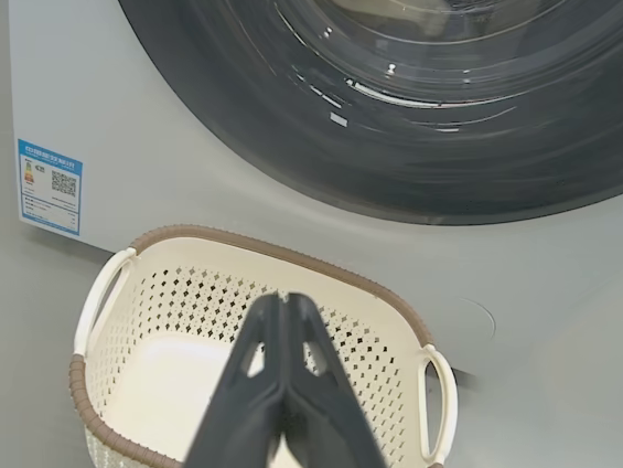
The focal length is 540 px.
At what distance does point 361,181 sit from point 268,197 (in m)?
0.109

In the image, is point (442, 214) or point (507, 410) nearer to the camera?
point (442, 214)

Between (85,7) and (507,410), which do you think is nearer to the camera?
(85,7)

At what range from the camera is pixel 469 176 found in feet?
1.393

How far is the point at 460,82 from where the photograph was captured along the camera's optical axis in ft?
1.419

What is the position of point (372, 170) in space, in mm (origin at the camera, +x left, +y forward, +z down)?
(-48, 437, -50)

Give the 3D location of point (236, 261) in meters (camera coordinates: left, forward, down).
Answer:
(0.075, 0.533, 0.027)

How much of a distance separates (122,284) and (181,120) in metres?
0.150

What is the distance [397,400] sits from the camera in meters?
0.511

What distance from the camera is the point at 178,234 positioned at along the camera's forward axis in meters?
0.503

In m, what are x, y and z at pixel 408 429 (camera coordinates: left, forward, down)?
(-0.083, 0.477, 0.171)

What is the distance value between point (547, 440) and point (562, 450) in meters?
0.022

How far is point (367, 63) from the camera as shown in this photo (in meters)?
0.429

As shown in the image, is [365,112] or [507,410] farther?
[507,410]

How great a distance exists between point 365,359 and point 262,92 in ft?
0.973

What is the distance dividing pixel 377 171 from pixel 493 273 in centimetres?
18.7

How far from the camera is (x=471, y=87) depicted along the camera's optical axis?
1.411 feet

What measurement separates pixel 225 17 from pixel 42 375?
379 mm

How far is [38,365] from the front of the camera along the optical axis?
0.518 meters

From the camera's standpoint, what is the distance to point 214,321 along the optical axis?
1.893ft

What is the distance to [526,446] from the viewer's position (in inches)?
25.63
